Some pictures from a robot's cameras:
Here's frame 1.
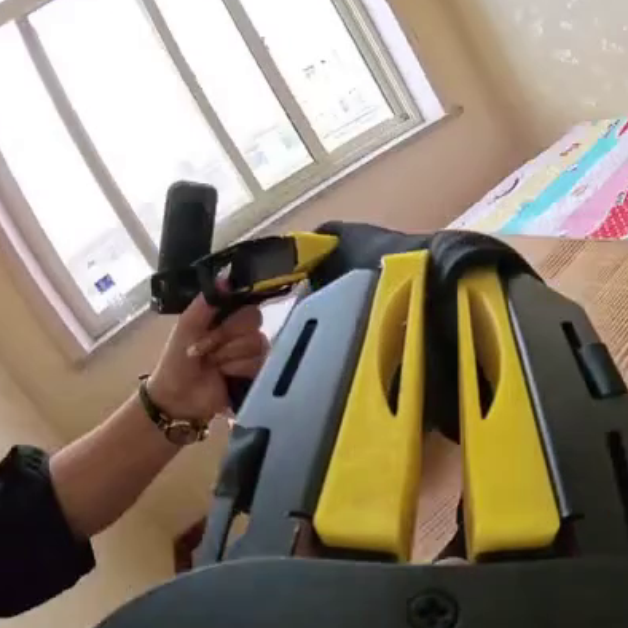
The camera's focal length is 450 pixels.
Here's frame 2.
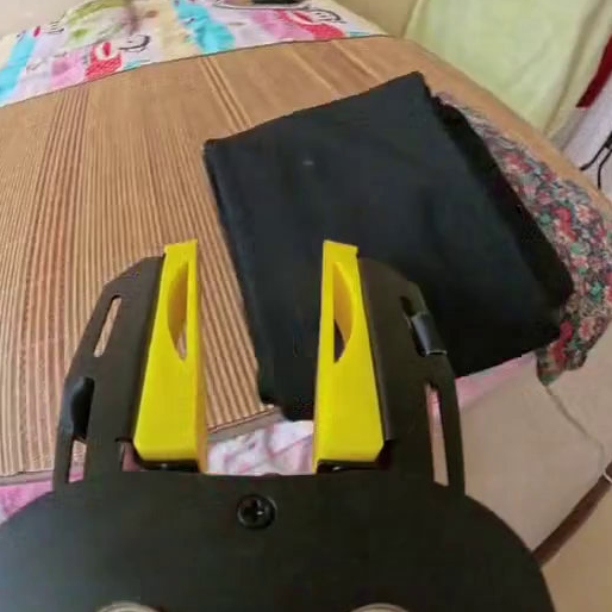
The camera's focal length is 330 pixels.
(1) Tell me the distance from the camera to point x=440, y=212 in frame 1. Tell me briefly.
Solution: 177 cm from the camera.
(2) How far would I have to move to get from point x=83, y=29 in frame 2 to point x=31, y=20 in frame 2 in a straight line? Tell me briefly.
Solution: approx 45 cm
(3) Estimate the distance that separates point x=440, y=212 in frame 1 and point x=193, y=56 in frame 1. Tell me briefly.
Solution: Around 120 cm, point to point.
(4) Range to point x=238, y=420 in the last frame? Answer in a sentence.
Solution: Its depth is about 30 cm.
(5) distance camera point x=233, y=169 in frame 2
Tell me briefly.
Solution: Close to 35 cm.
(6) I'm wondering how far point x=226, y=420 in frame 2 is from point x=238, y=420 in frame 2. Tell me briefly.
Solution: About 1 cm apart.
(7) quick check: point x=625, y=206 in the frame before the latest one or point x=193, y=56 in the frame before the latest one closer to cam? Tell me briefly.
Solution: point x=625, y=206 in the frame before the latest one
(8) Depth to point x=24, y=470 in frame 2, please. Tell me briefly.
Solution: Somewhere near 23 cm.
